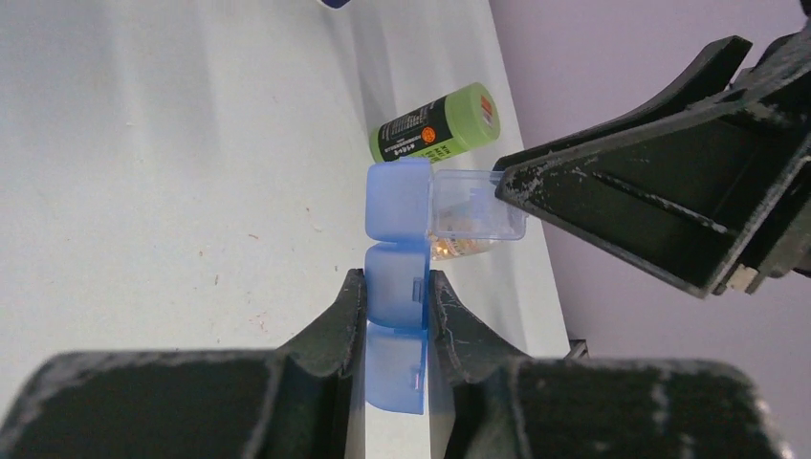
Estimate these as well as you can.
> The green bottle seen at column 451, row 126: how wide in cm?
about 5 centimetres
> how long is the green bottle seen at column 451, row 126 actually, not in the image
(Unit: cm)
about 12 centimetres
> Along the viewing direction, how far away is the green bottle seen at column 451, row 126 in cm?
about 33 centimetres
